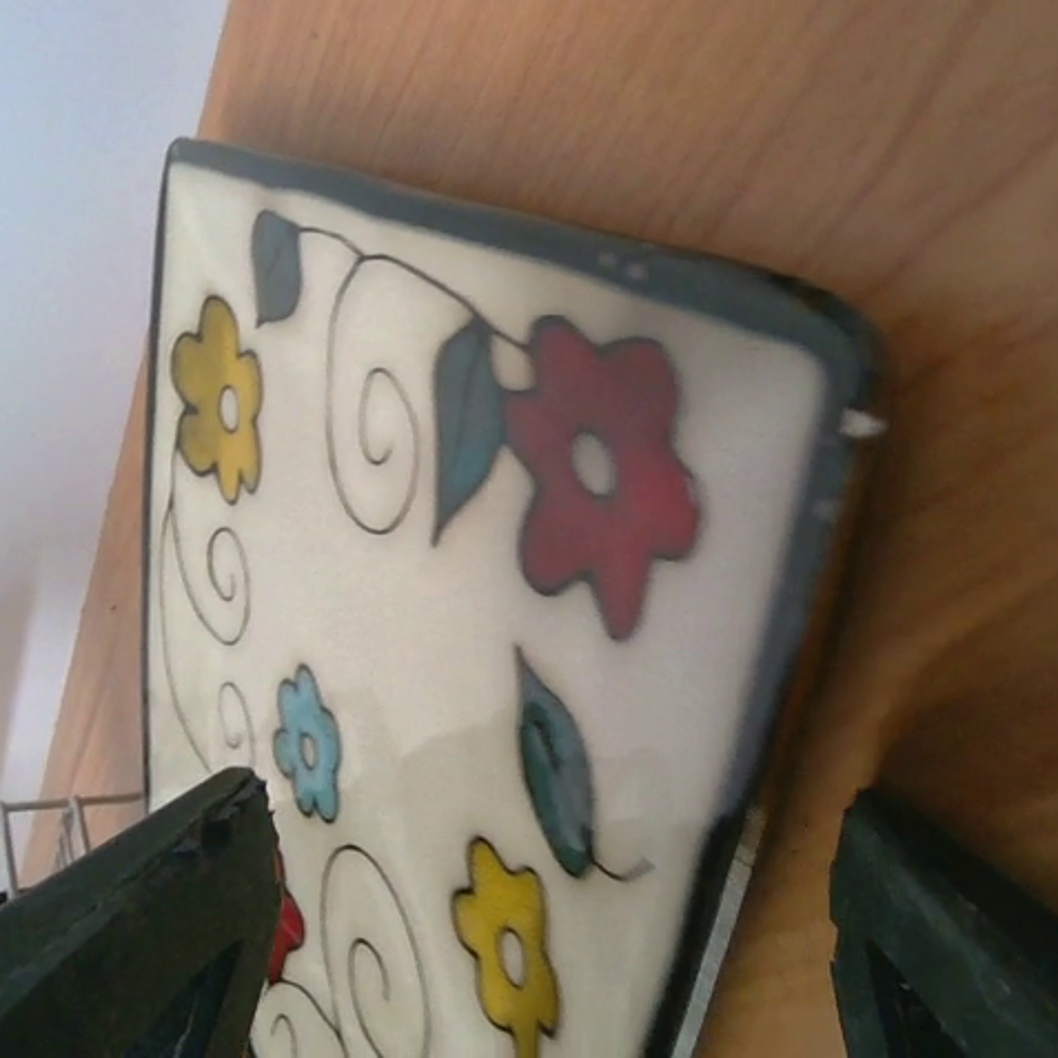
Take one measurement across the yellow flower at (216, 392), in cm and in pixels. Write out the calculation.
True span ≈ 4.3 cm
Endpoints: (216, 298), (216, 475)
Span in the image = 475 - 298 = 177 px
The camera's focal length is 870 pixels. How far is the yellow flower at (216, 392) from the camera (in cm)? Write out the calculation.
Distance from the camera = focal length × true span / span in the image = 870 × 4.3 / 177 = 21.1 cm
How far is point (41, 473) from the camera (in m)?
0.35
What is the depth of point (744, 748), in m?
0.09
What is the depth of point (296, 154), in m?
0.20
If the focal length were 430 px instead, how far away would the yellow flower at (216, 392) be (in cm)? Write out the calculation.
Distance from the camera = focal length × true span / span in the image = 430 × 4.3 / 177 = 10.4 cm
